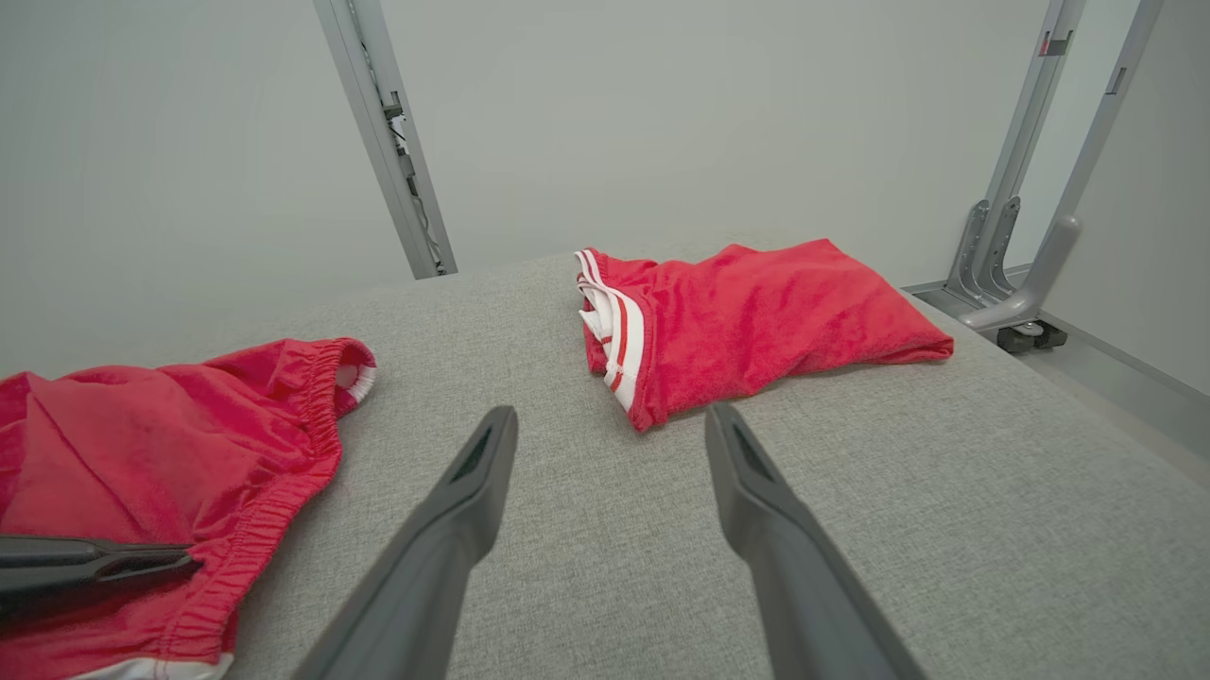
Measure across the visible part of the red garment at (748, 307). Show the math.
Real size ≈ 19.8 cm
Opposite edges: (586, 347), (880, 276)
Size in the image = √((880 - 586)² + (347 - 276)²) = 302 px
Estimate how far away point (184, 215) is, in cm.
61.9
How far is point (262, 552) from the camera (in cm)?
17.4
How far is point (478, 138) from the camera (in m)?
0.655
